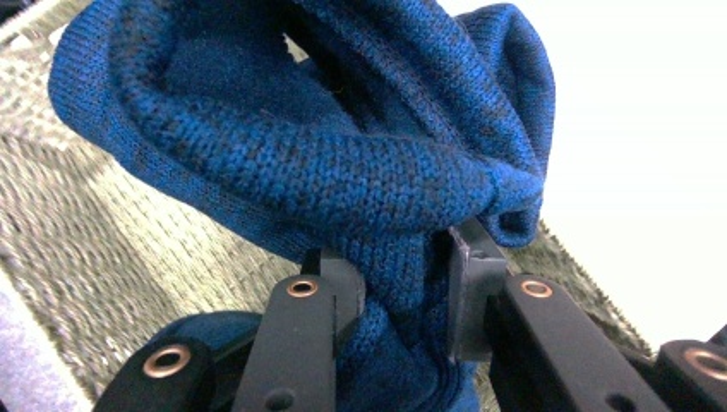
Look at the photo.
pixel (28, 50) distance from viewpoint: 24.2 centimeters.
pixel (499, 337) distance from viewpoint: 7.3 centimeters.
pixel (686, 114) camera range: 32.4 centimeters.
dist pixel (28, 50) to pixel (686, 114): 51.0 centimeters.
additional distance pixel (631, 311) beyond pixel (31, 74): 5.7 centimeters.
